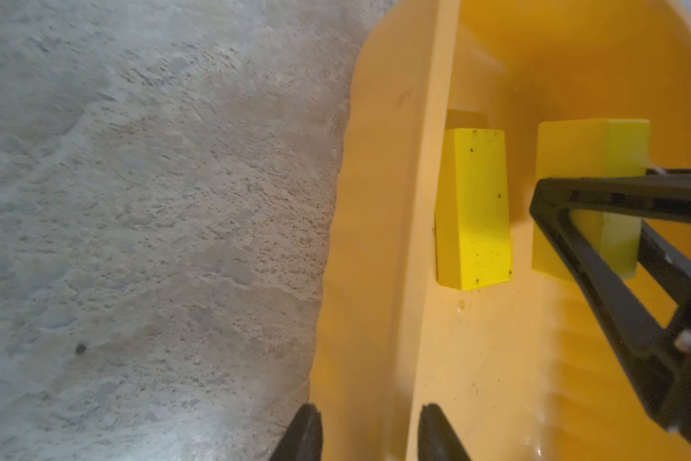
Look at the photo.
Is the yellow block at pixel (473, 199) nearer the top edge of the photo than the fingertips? Yes
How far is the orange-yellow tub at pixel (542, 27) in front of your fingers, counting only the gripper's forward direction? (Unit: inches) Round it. 5 in
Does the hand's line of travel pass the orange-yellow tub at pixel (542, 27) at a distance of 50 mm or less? No
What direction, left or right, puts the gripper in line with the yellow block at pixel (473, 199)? Right
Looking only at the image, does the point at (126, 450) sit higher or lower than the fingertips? Lower
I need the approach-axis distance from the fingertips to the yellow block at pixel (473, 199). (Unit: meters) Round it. 0.07 m
